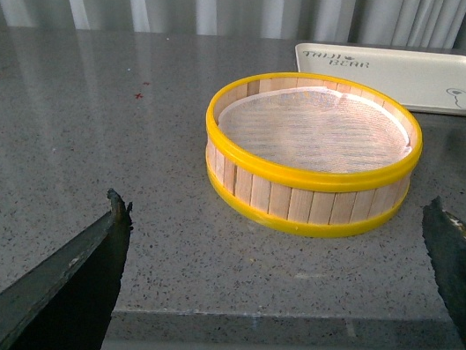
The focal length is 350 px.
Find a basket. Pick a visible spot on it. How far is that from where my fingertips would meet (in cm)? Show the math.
Where the fingertips would meet: pixel (272, 218), depth ≈ 10.2 cm
Basket: pixel (299, 200), depth ≈ 28.7 cm
Forward = object depth − fingertip depth = 28.7 − 10.2 = 18.5 cm
Right of the fingertips ≈ 3.9 cm
Down from the fingertips ≈ 2.5 cm
Distance = √(forward² + right² + down²) = √(18.5² + 3.9² + 2.5²) = 19.1 cm
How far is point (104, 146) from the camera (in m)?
0.408
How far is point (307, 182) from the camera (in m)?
0.275
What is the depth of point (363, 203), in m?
0.291
